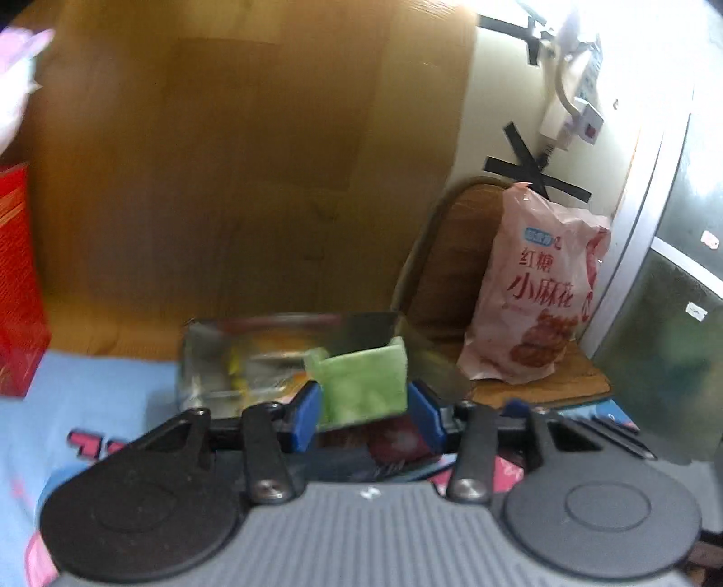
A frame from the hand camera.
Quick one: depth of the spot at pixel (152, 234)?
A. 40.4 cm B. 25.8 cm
B
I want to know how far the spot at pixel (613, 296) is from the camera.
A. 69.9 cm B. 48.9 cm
B
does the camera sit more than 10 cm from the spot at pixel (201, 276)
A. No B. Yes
B
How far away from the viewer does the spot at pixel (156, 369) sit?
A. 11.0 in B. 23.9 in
A
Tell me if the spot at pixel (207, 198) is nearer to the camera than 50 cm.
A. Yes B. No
A
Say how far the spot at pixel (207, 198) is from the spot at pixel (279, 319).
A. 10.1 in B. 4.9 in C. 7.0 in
B
